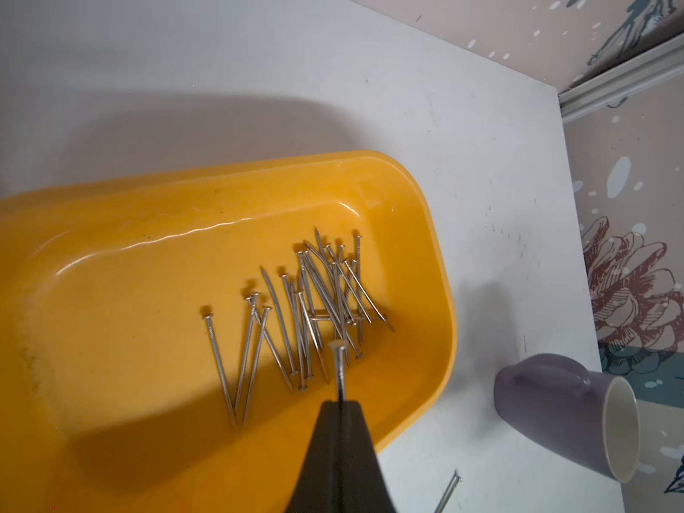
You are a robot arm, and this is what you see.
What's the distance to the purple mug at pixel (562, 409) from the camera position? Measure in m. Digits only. 0.262
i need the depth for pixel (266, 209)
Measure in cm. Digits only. 20.7
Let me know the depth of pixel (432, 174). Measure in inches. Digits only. 12.4
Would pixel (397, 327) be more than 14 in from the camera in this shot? no
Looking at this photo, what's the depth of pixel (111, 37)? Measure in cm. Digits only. 17.7
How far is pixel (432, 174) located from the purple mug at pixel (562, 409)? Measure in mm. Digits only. 244
